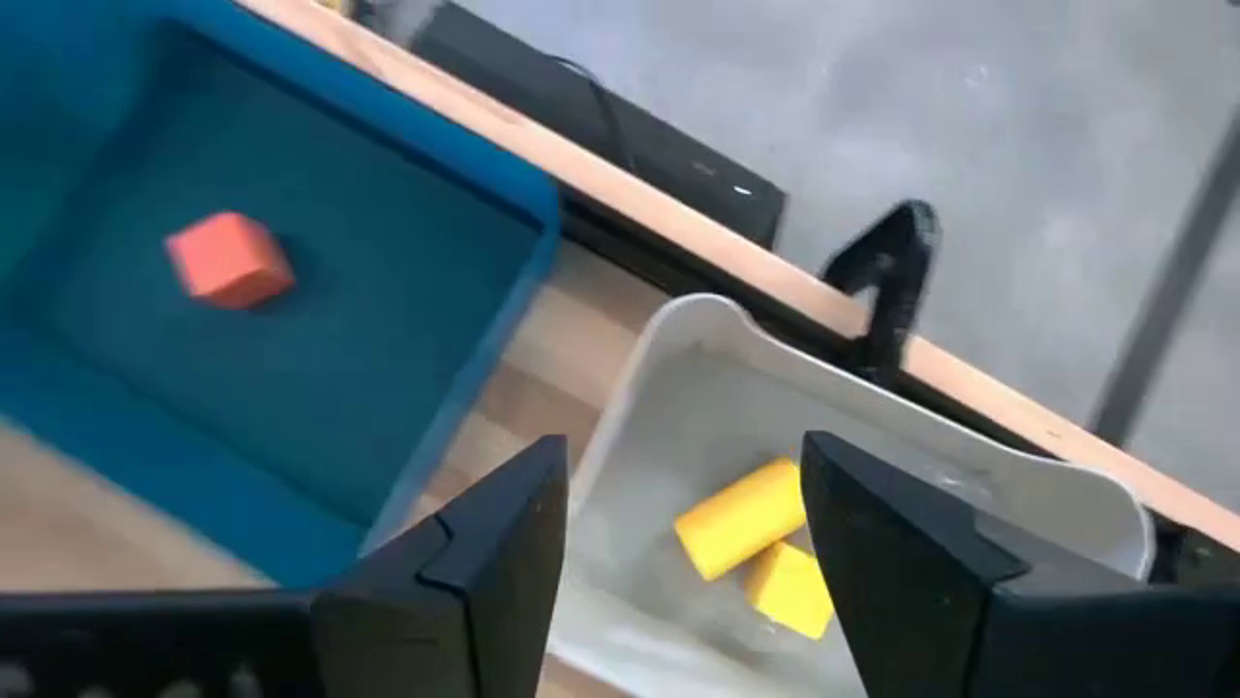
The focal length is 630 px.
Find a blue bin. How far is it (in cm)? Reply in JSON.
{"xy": [268, 415], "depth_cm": 30.5}
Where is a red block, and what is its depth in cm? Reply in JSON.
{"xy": [235, 272], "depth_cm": 28.0}
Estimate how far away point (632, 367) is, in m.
0.23
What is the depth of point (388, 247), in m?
0.32
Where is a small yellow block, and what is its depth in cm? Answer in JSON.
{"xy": [785, 588], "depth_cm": 26.7}
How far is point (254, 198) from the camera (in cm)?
31.9
